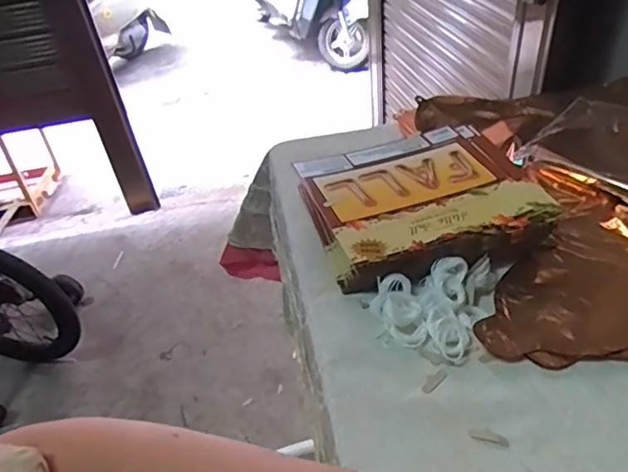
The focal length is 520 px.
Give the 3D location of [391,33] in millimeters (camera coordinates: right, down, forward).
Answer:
(222, -578, 1496)

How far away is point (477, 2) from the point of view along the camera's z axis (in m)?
1.493

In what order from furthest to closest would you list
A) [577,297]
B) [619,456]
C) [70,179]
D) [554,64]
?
[70,179], [554,64], [577,297], [619,456]

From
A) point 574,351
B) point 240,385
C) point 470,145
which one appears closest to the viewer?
point 574,351

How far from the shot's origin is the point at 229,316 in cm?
145.9

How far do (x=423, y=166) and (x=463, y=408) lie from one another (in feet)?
0.823

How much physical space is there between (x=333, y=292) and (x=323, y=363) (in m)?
0.078

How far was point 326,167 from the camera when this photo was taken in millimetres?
537

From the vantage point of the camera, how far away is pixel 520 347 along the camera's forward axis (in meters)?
0.423

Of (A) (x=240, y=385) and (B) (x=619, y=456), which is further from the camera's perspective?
(A) (x=240, y=385)

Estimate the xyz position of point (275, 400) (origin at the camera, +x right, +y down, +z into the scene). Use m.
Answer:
(-0.089, 0.382, 1.212)

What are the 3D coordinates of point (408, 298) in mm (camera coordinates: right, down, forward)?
(79, 52, 438)

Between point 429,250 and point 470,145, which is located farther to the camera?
point 470,145

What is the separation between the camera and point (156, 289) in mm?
1569

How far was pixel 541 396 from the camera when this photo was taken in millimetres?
394

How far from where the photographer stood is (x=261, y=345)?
140.6 cm

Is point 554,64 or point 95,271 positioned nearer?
point 554,64

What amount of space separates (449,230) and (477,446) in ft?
0.597

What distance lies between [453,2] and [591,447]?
140.6cm

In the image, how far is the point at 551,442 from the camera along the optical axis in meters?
0.368

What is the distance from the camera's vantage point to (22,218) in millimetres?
2079

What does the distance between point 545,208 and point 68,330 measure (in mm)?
1262

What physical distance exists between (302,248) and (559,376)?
24.8cm
